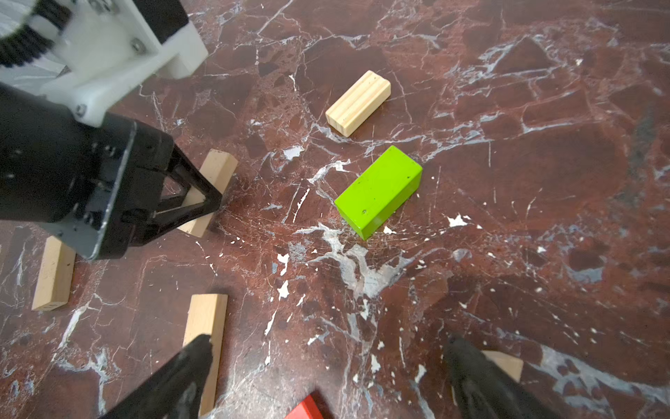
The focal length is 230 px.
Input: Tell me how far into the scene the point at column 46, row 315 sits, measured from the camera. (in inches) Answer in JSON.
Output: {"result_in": 9.7}
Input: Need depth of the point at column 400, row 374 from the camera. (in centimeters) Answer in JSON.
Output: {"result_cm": 15.3}
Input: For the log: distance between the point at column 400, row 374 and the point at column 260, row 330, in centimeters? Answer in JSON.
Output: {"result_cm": 10.5}
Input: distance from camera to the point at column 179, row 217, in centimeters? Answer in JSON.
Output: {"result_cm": 17.4}
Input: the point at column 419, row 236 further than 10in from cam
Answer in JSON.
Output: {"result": false}
